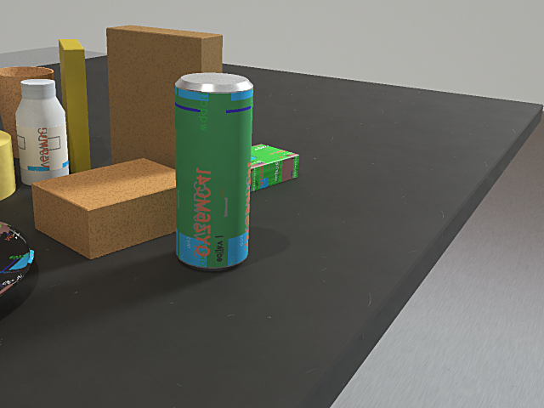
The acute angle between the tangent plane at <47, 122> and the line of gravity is 0 degrees.
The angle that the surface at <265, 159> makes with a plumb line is 88 degrees.
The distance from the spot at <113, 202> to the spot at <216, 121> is 10.9 cm.
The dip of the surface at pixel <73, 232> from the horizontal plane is 90 degrees.
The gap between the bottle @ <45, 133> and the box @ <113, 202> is 8.6 cm.
